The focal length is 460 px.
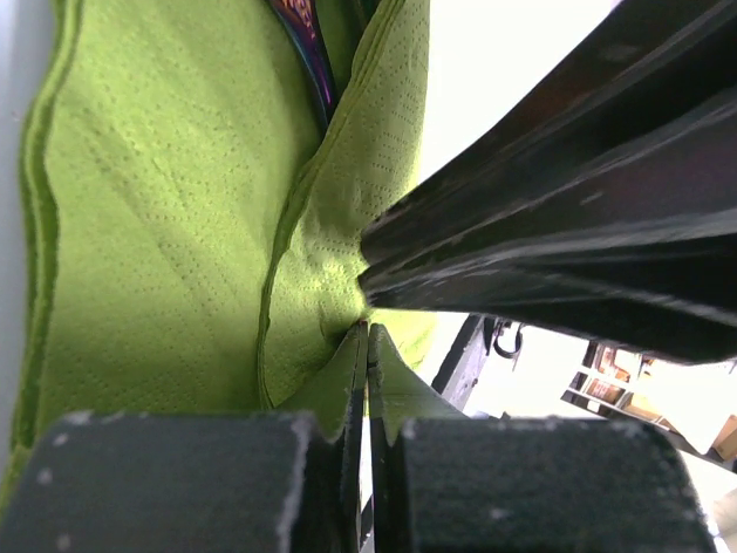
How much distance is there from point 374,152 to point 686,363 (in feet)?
0.278

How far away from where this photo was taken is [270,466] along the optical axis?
3.2 cm

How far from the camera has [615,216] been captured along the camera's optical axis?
0.067 metres

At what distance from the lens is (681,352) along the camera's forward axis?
97 millimetres

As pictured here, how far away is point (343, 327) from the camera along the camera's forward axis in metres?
0.138

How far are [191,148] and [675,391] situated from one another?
4.052ft

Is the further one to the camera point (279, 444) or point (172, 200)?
point (172, 200)

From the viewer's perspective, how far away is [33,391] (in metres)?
0.063

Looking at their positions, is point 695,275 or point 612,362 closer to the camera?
point 695,275

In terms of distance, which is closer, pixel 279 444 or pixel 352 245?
pixel 279 444

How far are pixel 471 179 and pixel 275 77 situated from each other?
42 mm

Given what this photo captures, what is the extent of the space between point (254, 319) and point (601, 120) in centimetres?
7.8

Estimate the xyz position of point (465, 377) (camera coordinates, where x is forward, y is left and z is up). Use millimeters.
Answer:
(404, -86, -90)

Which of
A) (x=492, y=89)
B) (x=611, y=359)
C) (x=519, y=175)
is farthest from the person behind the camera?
(x=611, y=359)

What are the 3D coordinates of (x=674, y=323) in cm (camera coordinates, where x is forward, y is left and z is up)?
(9.6, -6.5, -1.0)

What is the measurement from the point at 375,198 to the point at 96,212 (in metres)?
0.072

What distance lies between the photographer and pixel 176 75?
66 millimetres

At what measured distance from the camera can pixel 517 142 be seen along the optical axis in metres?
0.085

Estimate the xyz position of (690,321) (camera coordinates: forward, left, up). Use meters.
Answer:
(0.093, -0.066, -0.009)

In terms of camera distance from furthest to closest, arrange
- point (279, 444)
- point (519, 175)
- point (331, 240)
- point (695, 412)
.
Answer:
point (695, 412) > point (331, 240) > point (519, 175) > point (279, 444)

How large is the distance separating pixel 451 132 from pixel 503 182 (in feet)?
0.306

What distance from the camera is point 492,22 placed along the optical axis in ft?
0.573

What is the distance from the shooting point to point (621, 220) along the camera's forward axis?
0.217 ft
